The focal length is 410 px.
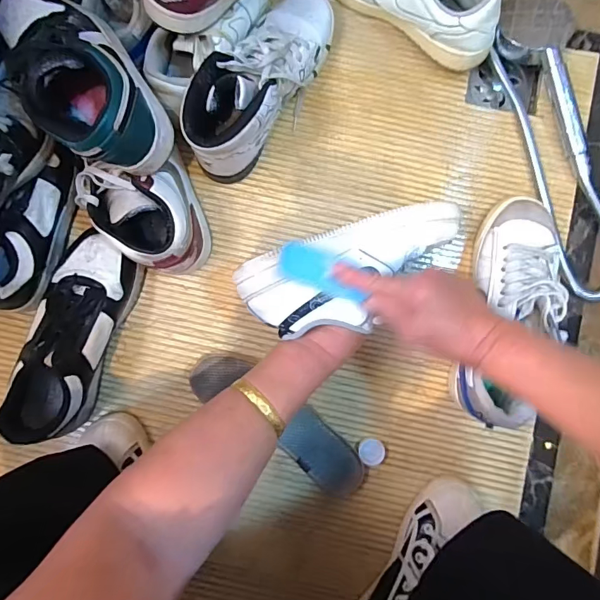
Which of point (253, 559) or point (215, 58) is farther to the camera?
point (253, 559)

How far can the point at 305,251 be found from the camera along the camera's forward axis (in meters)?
0.41

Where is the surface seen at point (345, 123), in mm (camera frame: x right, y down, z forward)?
(63, -243, 545)

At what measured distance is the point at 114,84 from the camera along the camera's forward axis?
1.249 ft

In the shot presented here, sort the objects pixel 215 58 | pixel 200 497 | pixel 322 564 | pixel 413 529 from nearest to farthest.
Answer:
pixel 200 497 → pixel 215 58 → pixel 413 529 → pixel 322 564

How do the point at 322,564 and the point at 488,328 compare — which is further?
the point at 322,564

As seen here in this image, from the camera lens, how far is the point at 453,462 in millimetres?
568

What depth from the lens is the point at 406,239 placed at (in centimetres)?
45.5

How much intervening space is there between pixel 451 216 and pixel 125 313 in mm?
429

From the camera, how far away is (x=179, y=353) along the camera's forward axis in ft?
1.84

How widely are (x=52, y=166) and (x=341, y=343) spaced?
0.42 metres

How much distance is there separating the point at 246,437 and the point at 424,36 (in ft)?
1.74

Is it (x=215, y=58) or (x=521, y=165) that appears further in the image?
(x=521, y=165)

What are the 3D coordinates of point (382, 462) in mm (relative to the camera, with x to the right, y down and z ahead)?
(107, 205, 557)

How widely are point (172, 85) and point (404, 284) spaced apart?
1.151ft

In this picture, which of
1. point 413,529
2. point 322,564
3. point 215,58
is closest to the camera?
point 215,58

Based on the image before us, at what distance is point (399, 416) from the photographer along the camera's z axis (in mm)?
560

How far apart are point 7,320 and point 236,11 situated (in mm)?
507

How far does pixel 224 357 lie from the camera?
21.62 inches

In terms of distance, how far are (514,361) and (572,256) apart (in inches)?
13.33

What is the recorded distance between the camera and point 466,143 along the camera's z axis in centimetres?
55.0

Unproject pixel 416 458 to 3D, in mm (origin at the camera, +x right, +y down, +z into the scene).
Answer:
(154, 204, 566)

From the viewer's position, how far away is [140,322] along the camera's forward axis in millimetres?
558
